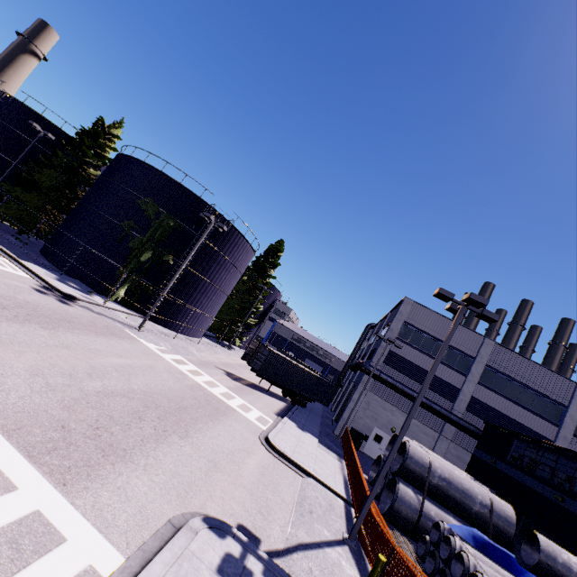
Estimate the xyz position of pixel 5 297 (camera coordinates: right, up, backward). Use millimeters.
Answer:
(-13119, -398, -13391)

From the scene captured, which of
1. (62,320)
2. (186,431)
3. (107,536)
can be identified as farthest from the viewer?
(62,320)

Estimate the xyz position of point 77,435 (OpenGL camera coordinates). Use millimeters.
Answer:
(-5582, -3892, -7617)

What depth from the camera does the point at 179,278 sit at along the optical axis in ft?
89.1

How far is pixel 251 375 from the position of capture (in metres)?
31.9

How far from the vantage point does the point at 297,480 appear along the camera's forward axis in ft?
42.5

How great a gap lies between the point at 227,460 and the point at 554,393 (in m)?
29.9

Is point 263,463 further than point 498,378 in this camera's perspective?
No

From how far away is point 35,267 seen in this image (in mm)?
20516

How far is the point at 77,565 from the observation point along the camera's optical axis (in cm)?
480

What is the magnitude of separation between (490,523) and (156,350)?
2067 cm

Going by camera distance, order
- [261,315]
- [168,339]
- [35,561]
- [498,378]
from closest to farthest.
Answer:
[35,561], [168,339], [498,378], [261,315]

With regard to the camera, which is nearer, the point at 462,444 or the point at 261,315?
the point at 462,444

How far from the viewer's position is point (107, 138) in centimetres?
3241

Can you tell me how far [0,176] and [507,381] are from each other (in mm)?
55863

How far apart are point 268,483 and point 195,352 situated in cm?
1664

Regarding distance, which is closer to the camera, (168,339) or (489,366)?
(168,339)

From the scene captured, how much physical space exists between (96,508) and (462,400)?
28870mm

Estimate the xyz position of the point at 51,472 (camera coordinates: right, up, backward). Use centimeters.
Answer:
(-505, -393, -615)

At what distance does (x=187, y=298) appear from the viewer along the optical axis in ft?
94.0

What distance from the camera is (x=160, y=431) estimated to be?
33.4ft

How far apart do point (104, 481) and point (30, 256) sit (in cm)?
2475

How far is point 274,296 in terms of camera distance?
52.0 metres
